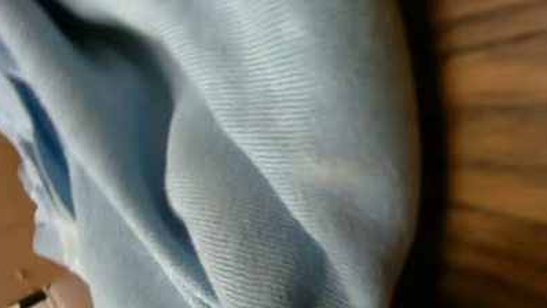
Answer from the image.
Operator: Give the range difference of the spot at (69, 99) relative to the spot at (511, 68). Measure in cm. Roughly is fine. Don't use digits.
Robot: five centimetres
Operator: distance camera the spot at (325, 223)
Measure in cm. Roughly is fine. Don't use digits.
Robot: seven centimetres
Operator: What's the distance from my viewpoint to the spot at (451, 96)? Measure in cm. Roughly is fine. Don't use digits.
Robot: seven centimetres
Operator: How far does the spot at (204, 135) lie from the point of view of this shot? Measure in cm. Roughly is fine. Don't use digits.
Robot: eight centimetres
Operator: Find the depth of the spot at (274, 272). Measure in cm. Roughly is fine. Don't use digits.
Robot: seven centimetres
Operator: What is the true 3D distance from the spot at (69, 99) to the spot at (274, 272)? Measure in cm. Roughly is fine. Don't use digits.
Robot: seven centimetres
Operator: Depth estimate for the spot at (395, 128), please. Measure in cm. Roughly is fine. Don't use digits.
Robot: six centimetres
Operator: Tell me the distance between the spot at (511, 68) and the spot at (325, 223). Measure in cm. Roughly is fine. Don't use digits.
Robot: three centimetres
